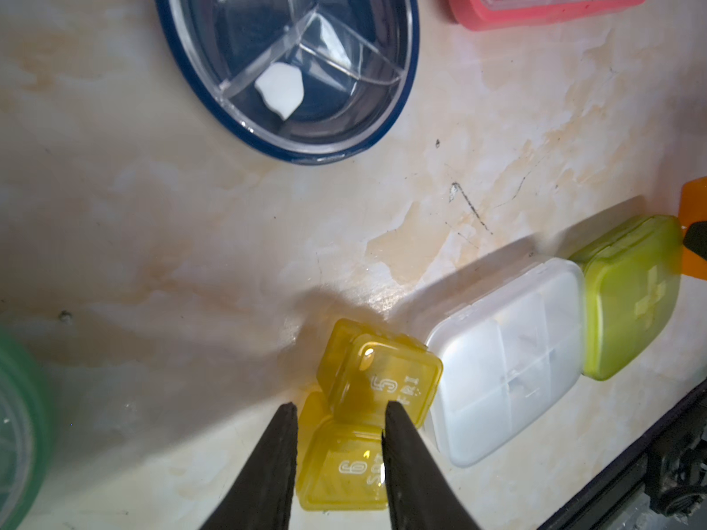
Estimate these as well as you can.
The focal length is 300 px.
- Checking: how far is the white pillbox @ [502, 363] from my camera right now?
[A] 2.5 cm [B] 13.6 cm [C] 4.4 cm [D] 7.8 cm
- B
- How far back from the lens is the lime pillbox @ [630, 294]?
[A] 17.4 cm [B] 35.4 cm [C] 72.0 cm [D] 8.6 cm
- A
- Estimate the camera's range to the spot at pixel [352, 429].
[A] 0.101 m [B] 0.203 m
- A
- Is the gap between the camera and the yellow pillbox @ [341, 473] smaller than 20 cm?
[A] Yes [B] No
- A
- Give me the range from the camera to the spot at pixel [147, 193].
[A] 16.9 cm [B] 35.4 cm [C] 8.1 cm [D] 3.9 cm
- C
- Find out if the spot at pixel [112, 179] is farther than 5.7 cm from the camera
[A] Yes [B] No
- A
